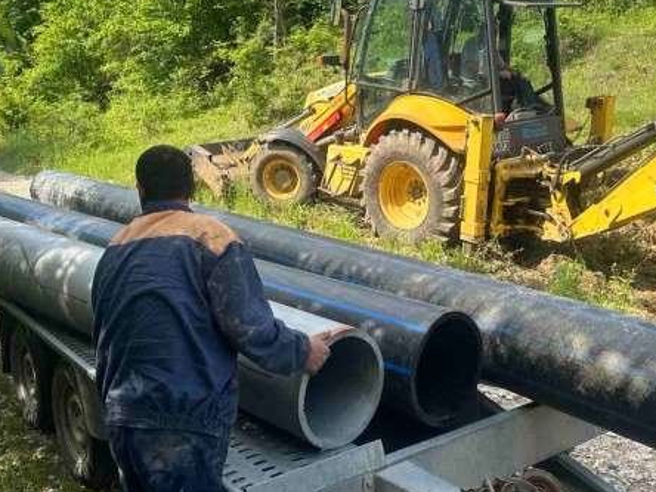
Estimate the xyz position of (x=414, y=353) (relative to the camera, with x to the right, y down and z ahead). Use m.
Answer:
(0.34, 0.42, 3.29)

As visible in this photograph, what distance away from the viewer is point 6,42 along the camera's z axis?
3.54 meters

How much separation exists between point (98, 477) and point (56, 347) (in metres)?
0.75

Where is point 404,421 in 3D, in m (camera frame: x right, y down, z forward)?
(0.34, 0.78, 3.74)

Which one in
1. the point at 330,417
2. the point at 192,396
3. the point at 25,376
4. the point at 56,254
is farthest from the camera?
the point at 25,376

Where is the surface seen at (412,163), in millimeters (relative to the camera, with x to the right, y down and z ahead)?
(899, -876, 8991)

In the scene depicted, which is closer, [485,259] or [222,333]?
[222,333]

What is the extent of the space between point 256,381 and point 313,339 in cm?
39

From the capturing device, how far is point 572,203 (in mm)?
8448

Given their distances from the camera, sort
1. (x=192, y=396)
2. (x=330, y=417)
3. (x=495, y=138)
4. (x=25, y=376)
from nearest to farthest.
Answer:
1. (x=192, y=396)
2. (x=330, y=417)
3. (x=25, y=376)
4. (x=495, y=138)

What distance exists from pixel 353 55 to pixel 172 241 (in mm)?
7745

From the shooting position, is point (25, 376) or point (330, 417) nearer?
point (330, 417)

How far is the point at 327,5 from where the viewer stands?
21.4 metres

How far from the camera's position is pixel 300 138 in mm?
10850

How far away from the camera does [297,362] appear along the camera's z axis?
2902 millimetres

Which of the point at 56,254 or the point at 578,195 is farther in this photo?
the point at 578,195

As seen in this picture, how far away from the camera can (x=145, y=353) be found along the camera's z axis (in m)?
2.81

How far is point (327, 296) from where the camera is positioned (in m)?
3.83

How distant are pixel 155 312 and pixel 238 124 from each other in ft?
53.3

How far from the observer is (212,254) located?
9.34 ft

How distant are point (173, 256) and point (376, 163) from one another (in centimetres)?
669

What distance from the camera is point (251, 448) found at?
3241 mm

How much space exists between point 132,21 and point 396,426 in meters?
22.4
